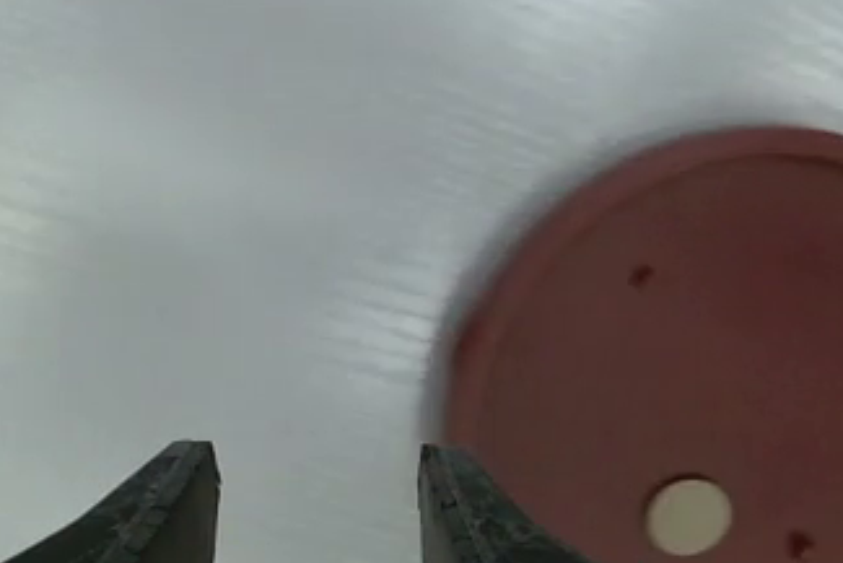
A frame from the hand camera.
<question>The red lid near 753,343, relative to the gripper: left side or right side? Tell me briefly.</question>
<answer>Right for the red lid near 753,343.</answer>
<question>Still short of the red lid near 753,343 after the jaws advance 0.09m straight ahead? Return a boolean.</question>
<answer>false</answer>
